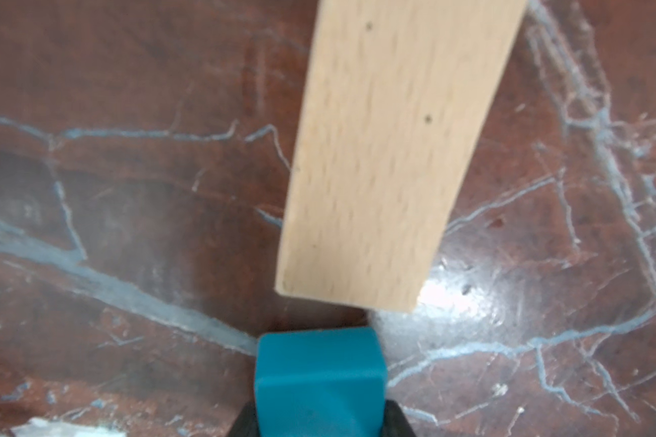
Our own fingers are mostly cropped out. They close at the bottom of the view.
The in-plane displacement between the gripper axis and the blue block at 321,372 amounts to 0.0cm left and 2.6cm up.
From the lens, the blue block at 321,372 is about 7.7cm away.
